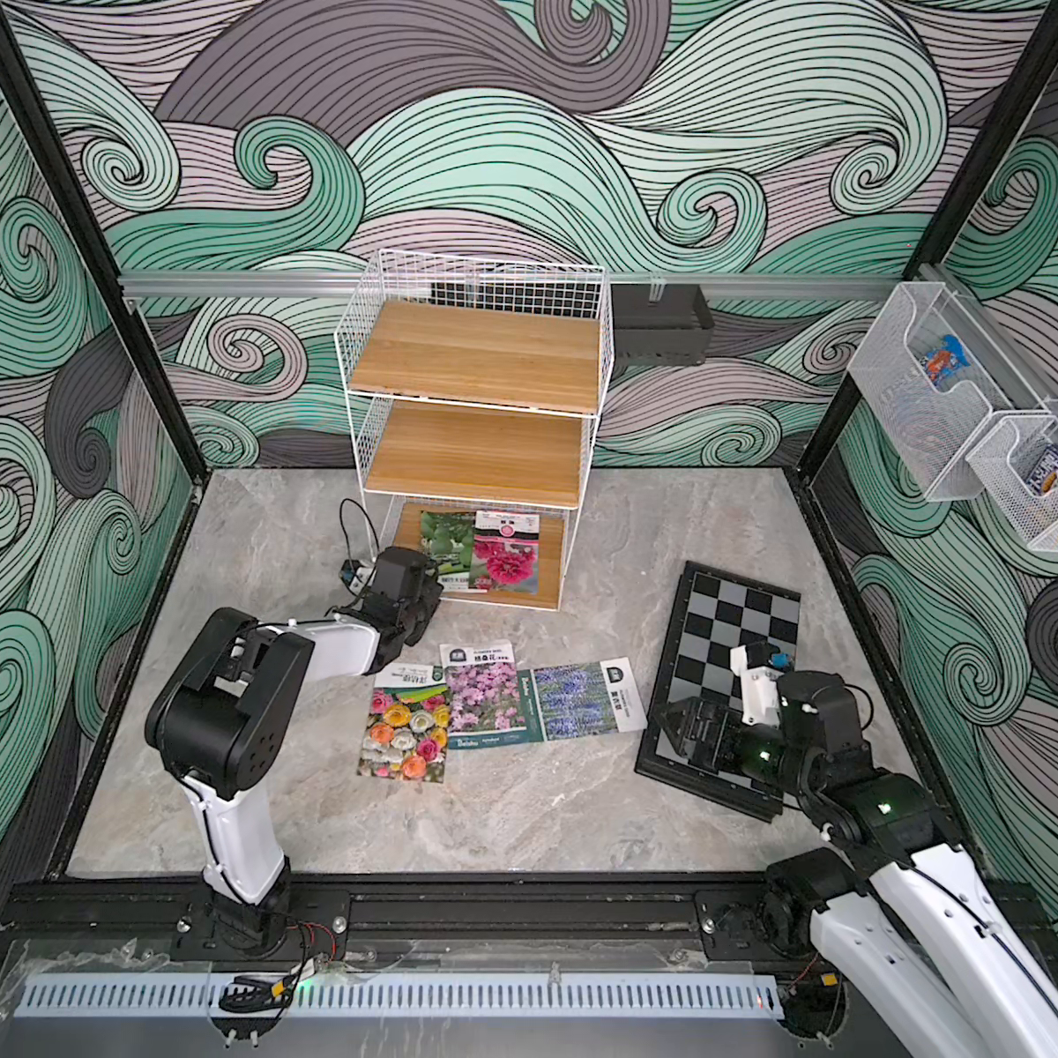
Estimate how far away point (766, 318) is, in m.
1.03
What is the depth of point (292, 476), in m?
1.24
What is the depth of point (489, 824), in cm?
82.5
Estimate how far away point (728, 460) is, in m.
1.27
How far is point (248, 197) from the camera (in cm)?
87.6
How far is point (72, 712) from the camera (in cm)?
89.8
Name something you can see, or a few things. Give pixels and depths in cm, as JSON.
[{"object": "mixed colour flower seed packet", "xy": [405, 738], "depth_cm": 89.6}, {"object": "pink flower seed packet", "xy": [492, 702], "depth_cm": 92.8}, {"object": "blue card box in bin", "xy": [1057, 467], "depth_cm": 68.2}, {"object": "blue red item in bin", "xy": [941, 363], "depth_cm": 85.0}, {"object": "white wire shelf rack", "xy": [476, 385], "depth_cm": 75.0}, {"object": "grey slotted cable duct", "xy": [674, 994], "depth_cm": 71.2}]
